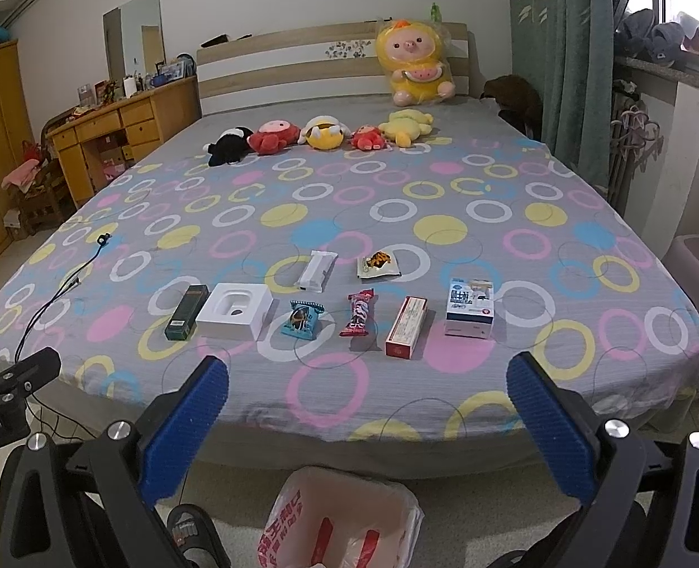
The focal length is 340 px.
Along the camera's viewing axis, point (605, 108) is 86.9 cm out.
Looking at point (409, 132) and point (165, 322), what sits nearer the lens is point (165, 322).
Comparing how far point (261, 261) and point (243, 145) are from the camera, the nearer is point (261, 261).
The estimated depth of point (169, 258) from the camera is 68.5 cm.
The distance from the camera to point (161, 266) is 66.0 cm.
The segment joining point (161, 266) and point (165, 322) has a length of 19.1 cm.
